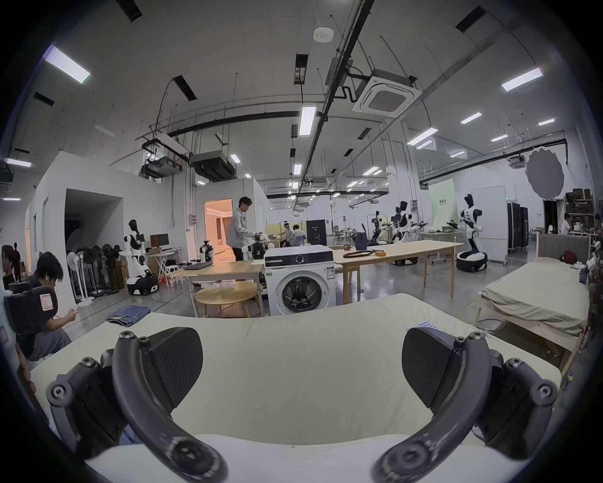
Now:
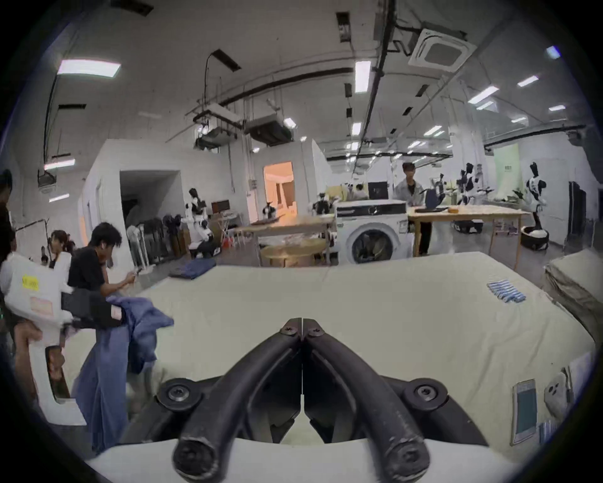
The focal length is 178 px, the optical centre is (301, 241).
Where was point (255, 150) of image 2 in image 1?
[199, 183]
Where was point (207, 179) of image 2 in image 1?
[148, 210]
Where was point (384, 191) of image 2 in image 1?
[322, 228]
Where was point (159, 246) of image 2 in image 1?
[97, 276]
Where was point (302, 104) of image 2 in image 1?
[249, 141]
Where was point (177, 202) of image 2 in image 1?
[117, 231]
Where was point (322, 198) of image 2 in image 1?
[257, 240]
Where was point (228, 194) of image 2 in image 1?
[167, 227]
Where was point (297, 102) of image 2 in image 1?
[243, 139]
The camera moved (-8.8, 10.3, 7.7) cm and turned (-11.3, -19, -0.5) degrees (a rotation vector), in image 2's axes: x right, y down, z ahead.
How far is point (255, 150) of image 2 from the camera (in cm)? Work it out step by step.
Same point in image 1: (199, 183)
Lens distortion: too large to triangulate
Depth by eye: about 610.6 cm
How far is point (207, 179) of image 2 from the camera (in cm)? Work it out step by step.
Same point in image 1: (148, 210)
Lens distortion: too large to triangulate
Depth by eye: about 505.9 cm
